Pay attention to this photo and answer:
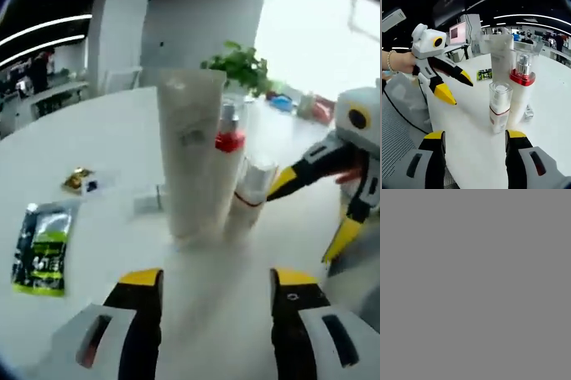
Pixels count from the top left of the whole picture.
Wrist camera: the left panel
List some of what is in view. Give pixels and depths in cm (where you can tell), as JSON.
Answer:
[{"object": "red collar", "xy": [228, 137], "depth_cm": 15.6}, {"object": "green sachet", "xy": [44, 248]}, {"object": "small gold packet", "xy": [79, 179], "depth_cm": 29.3}, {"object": "potted plant", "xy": [238, 68], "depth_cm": 68.1}, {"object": "small clear-capped bottle", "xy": [251, 198]}, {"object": "tall white tube", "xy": [190, 156], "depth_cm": 13.1}]

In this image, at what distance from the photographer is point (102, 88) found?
34.76 inches

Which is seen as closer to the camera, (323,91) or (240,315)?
(240,315)

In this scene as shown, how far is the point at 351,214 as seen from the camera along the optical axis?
0.12 meters

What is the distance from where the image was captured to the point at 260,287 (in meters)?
0.17

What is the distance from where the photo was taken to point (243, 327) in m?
0.14

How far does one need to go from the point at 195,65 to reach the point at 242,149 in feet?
9.59

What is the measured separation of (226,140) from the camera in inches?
6.12

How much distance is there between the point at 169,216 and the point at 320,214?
27.5cm

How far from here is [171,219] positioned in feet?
0.58

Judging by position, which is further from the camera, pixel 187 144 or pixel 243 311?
pixel 243 311

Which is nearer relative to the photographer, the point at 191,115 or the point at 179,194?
the point at 191,115

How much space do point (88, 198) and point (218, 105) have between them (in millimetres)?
248

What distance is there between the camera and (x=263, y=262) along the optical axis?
199 mm

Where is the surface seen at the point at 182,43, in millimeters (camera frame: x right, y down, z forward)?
(-237, -2399, 2207)

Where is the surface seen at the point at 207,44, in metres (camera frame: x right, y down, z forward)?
(0.165, -2.206, 2.029)

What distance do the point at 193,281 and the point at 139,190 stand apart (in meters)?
0.17

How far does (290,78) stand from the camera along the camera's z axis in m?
1.65
